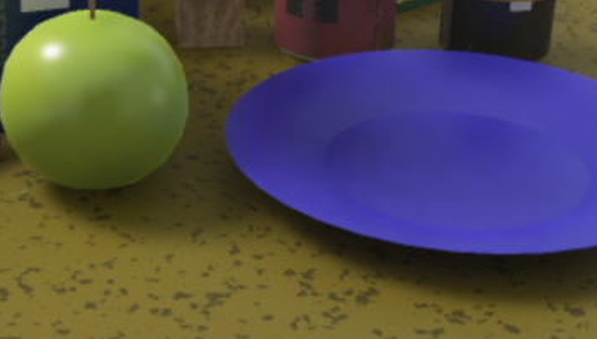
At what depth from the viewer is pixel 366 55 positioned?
2.300 feet

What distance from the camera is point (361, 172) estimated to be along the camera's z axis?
0.613 metres

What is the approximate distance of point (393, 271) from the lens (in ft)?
1.789

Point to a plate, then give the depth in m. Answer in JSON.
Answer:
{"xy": [461, 152], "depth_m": 0.637}

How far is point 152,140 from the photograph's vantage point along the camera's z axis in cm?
56.8
